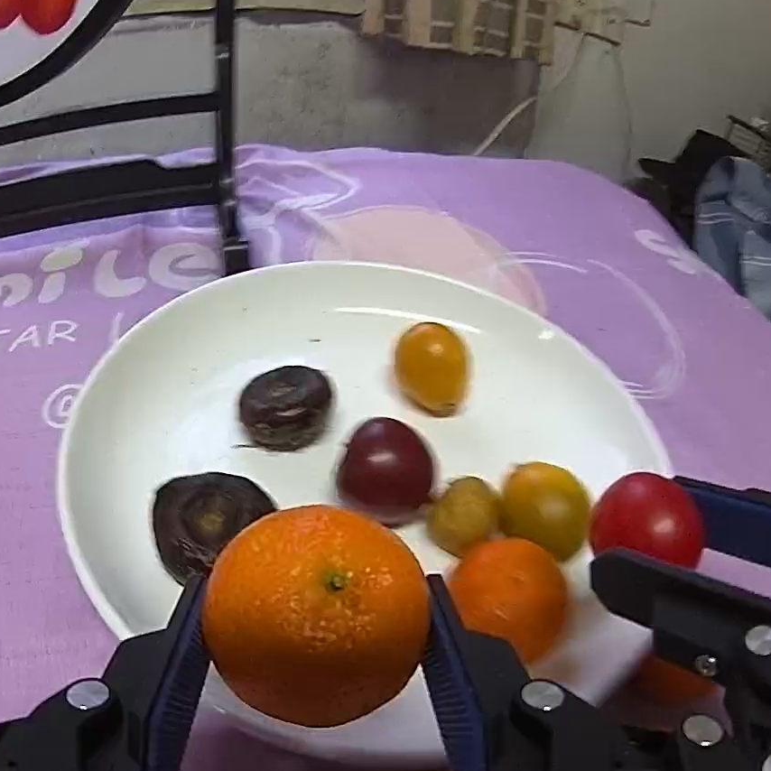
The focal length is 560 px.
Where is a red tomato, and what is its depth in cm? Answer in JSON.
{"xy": [645, 513], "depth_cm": 11.2}
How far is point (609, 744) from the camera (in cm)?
6.2
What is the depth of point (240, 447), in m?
0.24
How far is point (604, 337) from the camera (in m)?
0.31
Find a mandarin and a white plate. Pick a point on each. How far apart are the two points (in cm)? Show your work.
Mandarin: at (319, 607), depth: about 9.4 cm
White plate: at (153, 415), depth: about 23.9 cm
Gap in the image plane: about 8.4 cm
Depth gap = 23.9 - 9.4 = 14.5 cm
Total distance = sqrt(gap in the image plane^2 + depth gap^2) = sqrt(8.4^2 + 14.5^2) = 16.8 cm
